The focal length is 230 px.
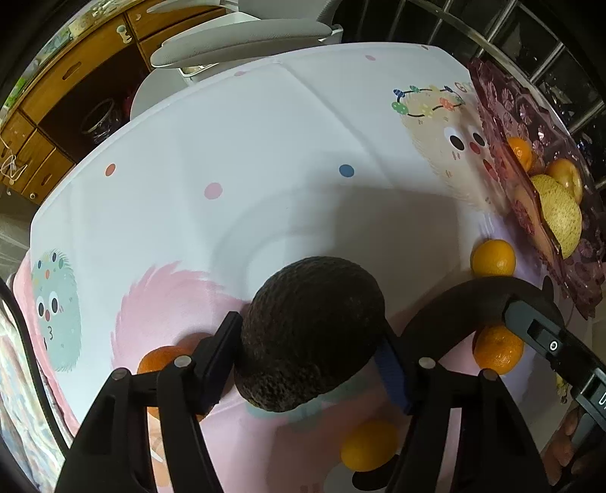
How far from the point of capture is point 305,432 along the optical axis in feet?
0.372

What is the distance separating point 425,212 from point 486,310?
79 mm

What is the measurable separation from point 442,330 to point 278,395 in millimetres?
90

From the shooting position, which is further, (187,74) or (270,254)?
(187,74)

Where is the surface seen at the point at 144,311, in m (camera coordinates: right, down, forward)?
(-0.101, 0.034, 0.122)

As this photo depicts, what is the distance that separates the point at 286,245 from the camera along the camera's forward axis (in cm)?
13.5

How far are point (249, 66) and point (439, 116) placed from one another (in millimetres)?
195

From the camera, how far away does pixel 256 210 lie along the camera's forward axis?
5.46 inches

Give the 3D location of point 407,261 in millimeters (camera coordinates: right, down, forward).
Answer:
(67, 3, 138)

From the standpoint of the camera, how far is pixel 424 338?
0.108 m

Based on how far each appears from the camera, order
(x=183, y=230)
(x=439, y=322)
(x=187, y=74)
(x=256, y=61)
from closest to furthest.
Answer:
(x=439, y=322) < (x=183, y=230) < (x=256, y=61) < (x=187, y=74)

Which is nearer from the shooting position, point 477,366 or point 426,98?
point 477,366

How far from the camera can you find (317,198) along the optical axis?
0.142 meters

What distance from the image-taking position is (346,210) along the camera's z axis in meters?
0.142

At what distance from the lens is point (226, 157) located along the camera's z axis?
14.5 cm

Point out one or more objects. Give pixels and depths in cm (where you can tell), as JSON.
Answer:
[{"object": "plate", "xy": [529, 212]}, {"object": "banana", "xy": [448, 314], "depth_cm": 10.8}, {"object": "dark avocado", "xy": [312, 333], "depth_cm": 7.5}, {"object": "white chair", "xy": [242, 33]}, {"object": "metal railing", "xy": [499, 30]}]

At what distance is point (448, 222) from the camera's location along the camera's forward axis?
5.74 inches

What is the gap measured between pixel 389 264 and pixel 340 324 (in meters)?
0.075
